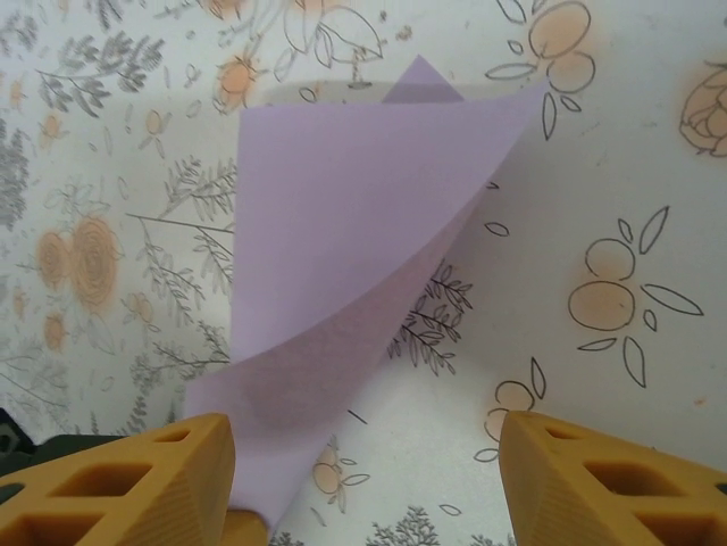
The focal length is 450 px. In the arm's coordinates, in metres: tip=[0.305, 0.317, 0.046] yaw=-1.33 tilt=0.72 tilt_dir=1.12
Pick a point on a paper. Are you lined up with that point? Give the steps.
Paper: at (342, 262)
Going straight down, the gripper lands at: (432, 398)
Gap right in the image ~ -0.027 m
Gap up in the image ~ 0.037 m
Image right, in the arm's axes = (cos(yaw), sin(yaw)) = (cos(-1.33), sin(-1.33)) = (0.238, -0.971)
Image up, in the arm's axes = (-sin(yaw), cos(yaw)) = (0.971, 0.238)
Move = gap right * image right + gap up * image up = -0.027 * (0.238, -0.971) + 0.037 * (0.971, 0.238) = (0.030, 0.035) m
Goal = tip + move = (0.305, 0.317) + (0.030, 0.035) = (0.335, 0.352) m
Length of the move = sqrt(0.030**2 + 0.035**2) = 0.046 m
Lined up (within 0.02 m)? 0.046 >= 0.02, so no
